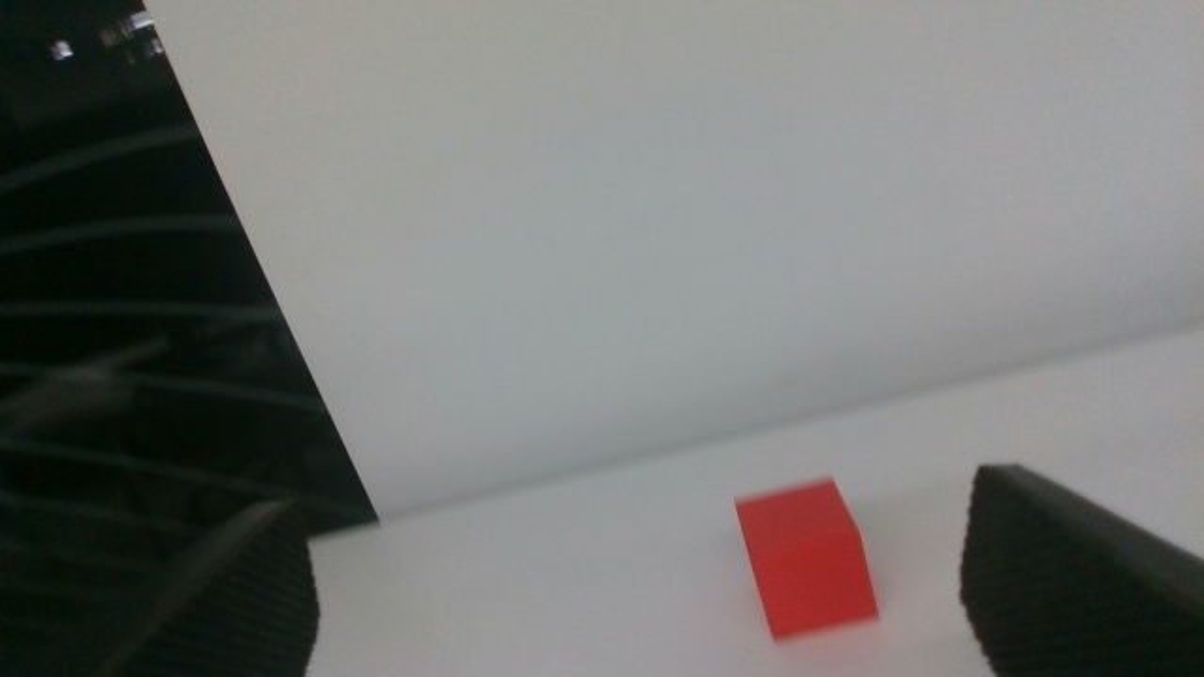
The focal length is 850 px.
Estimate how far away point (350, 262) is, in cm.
58.4
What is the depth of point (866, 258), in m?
0.58
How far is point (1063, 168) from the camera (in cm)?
55.2
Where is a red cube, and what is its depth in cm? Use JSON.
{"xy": [809, 557], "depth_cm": 38.0}
